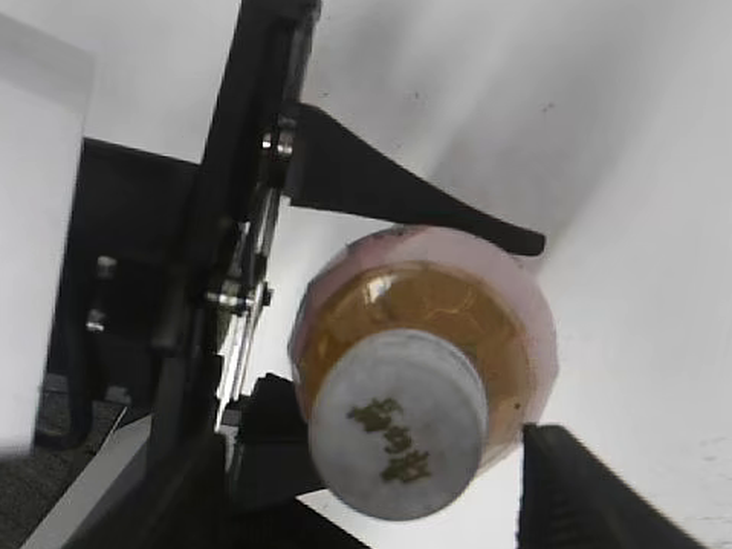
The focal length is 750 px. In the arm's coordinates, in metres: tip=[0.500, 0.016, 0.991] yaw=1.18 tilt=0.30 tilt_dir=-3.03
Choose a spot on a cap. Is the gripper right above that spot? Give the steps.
Cap: at (395, 424)
Going straight down, the gripper lands at: (375, 485)
Error right in the picture ≈ 0.003 m
Error up in the picture ≈ 0.010 m
Picture right, in the arm's axes = (cos(yaw), sin(yaw)) = (cos(1.18), sin(1.18)) = (0.381, 0.925)
Picture up, in the arm's axes = (-sin(yaw), cos(yaw)) = (-0.925, 0.381)
Move = error right · picture right + error up · picture up = 0.003 · (0.381, 0.925) + 0.010 · (-0.925, 0.381) = (-0.008, 0.007) m
Goal = tip + move = (0.500, 0.016) + (-0.008, 0.007) = (0.492, 0.023) m
Distance to move = √((-0.008)² + 0.007²) = 0.011 m
Lined up (within 0.02 m)? 0.011 < 0.02, so yes
